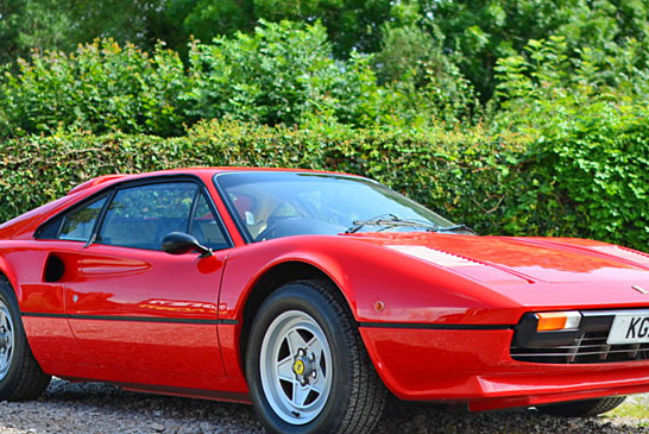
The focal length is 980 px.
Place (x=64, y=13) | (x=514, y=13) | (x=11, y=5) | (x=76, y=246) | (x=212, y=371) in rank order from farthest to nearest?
(x=11, y=5) → (x=64, y=13) → (x=514, y=13) → (x=76, y=246) → (x=212, y=371)

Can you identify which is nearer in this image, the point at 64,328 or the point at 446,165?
the point at 64,328

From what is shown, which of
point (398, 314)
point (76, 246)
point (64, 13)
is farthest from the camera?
point (64, 13)

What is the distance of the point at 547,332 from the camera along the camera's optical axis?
12.1 ft

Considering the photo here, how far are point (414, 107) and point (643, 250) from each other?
226 inches

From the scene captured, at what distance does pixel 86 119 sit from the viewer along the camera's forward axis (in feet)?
37.7

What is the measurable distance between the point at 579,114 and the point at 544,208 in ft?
4.45

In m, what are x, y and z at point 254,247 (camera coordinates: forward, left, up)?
(4.46, 0.32, -0.14)

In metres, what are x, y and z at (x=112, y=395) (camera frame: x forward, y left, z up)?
(6.12, 1.34, -1.12)

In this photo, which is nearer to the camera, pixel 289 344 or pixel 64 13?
pixel 289 344

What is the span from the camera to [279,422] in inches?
167

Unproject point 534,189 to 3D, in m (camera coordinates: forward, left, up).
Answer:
(8.03, -1.73, 0.22)

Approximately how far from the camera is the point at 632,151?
798 centimetres

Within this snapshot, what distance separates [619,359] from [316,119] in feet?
23.5

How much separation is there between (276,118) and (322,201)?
20.9ft

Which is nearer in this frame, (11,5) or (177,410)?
(177,410)

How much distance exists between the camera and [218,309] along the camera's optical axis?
449 cm

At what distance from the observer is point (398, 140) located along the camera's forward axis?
8.25 meters

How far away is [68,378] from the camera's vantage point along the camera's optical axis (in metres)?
5.59

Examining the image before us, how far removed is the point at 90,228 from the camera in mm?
5562

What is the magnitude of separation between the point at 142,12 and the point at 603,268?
22653 mm

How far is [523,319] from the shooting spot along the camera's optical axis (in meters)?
3.65

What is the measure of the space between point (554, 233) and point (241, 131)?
2848 millimetres
